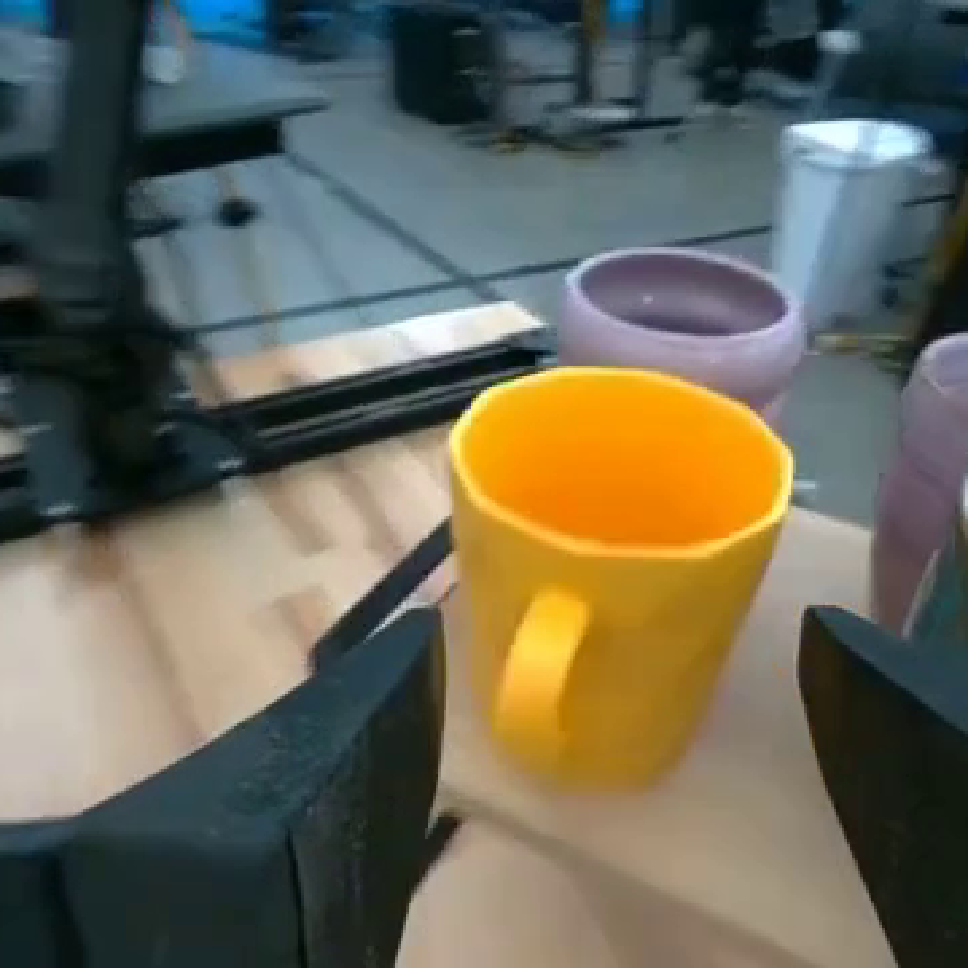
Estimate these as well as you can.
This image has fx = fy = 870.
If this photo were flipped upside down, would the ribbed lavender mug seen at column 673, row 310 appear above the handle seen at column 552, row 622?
no
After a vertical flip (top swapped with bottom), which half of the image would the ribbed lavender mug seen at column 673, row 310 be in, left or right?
right
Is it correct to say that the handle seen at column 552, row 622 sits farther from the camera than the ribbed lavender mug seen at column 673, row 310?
no
